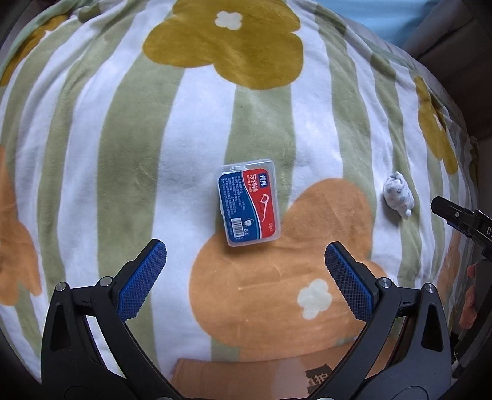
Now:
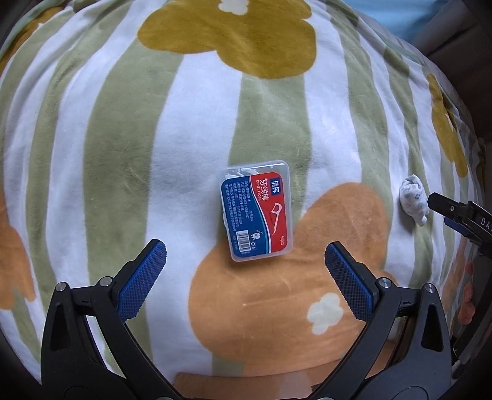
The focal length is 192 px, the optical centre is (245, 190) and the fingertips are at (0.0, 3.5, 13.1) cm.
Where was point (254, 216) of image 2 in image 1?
[246, 206]
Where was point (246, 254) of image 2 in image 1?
[240, 240]
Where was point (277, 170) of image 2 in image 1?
[265, 166]
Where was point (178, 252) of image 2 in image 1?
[181, 241]
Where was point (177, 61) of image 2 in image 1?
[179, 75]
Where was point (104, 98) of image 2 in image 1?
[116, 106]
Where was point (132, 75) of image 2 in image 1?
[140, 86]
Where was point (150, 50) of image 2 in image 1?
[155, 64]
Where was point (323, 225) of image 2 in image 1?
[307, 216]
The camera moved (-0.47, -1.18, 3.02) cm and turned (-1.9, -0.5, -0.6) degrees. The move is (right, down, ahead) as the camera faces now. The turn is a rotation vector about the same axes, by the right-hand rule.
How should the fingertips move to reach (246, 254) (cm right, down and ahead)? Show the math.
Same point in image 1: (240, 240)
Lens distortion: too large to triangulate
Estimated depth ≈ 14.7 cm
Right of the camera ≈ 0.1 cm
Down from the camera ≈ 5.1 cm
Offset = (right, down, depth) - fingertips = (0.1, 5.1, 14.7) - (0.0, 3.5, 13.1) = (0.1, 1.6, 1.6) cm
Between the fingers? no
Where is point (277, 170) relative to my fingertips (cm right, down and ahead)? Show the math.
Same point in image 1: (265, 166)
Lens distortion: small
With the camera's turn undone = (265, 166) rotated by (1.9, 0.5, 0.6) degrees = (267, 160)
Parallax in x = 267 - 277 = -10 px
Pixels from centre = 267 - 245 = 22 px
Depth = (focal length * move right - pixels from centre * move ahead) / parallax = (192 * (-0.47) - 22 * 3.02) / (-10) = (-90.24 - 66.44) / (-10) = -156.68 / (-10) = 15.7 cm
Right of the camera = (x - centre x) * depth / focal length = (277 - 245) * 15.7 / 192 = 2.6 cm
Down from the camera = (y - centre y) * depth / focal length = (170 - 190) * 15.7 / 192 = -1.6 cm
Offset = (right, down, depth) - fingertips = (2.6, -1.6, 15.7) - (0.0, 3.5, 13.1) = (2.6, -5.1, 2.6) cm
Between the fingers? no
